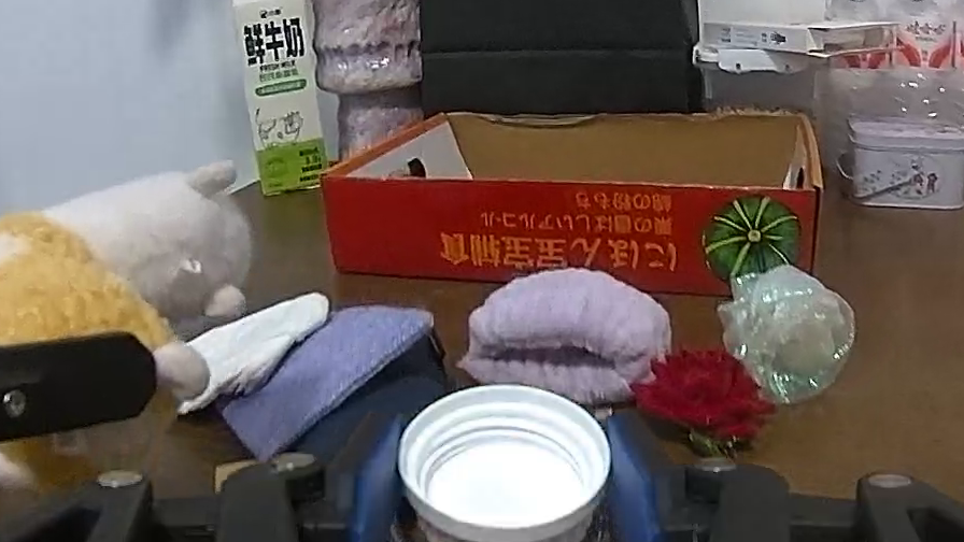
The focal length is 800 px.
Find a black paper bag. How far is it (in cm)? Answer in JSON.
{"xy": [558, 0], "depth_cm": 69.3}
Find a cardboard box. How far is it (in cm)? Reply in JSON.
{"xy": [666, 204], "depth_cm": 46.9}
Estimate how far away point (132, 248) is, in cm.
21.4
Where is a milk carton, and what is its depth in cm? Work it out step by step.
Pixel: (272, 19)
Endpoints: (243, 81), (312, 71)
Span in pixels = √((312 - 243)² + (81 - 71)²) = 70 px
True span ≈ 6.9 cm
Depth = focal length · true span / span in pixels = 800 · 6.9 / 70 = 78.9 cm
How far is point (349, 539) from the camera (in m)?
0.091
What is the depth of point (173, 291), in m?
0.228
